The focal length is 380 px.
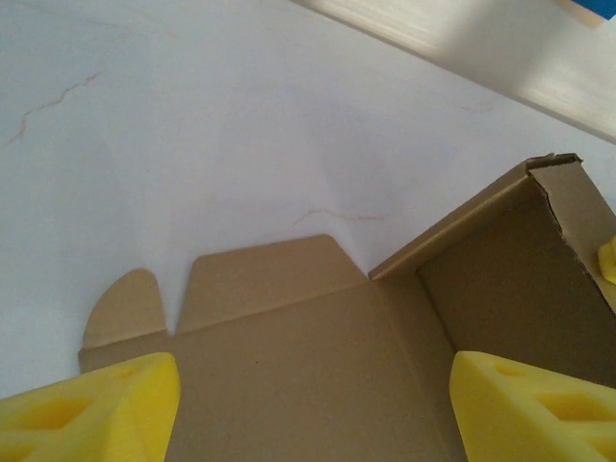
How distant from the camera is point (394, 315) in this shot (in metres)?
0.305

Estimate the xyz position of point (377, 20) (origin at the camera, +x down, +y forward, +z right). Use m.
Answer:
(-0.271, 0.486, 0.090)

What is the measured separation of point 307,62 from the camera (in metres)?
0.417

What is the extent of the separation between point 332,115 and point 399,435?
0.968 feet

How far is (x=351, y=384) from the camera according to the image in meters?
0.266

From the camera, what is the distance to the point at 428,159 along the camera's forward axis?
1.367ft

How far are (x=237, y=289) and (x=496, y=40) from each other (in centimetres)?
48.0

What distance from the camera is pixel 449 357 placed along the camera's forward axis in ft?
0.999

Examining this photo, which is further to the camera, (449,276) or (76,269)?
(449,276)

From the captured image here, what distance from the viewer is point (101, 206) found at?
0.260 metres

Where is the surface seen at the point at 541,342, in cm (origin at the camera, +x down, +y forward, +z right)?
(7.0, 23.6, 14.7)

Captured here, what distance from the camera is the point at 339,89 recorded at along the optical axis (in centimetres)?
41.5

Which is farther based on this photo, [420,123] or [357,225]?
[420,123]

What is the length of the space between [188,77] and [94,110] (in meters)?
0.089

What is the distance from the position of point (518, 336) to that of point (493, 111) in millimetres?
373

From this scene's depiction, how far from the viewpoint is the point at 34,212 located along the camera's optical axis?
24.2cm
